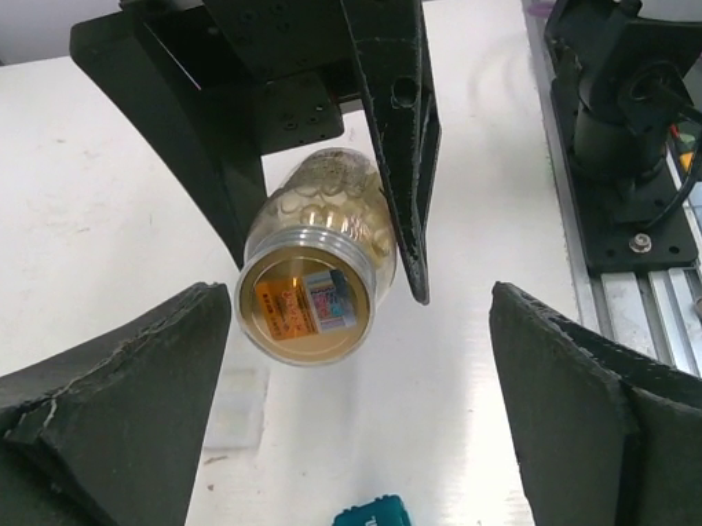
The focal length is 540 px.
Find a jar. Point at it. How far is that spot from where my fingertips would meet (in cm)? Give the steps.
Where the fingertips would meet: pixel (356, 296), depth ≈ 14.9 cm
Jar: pixel (317, 277), depth ≈ 14.7 cm
Forward = object depth - fingertip depth = 14.7 - 14.9 = -0.2 cm
Right of the fingertips ≈ -1.1 cm
Down from the fingertips ≈ -0.5 cm
Total distance = √(forward² + right² + down²) = √((-0.2)² + (-1.1)² + (-0.5)²) = 1.2 cm
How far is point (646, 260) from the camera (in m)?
0.356
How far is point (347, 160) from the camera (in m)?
0.206
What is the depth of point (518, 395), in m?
0.121
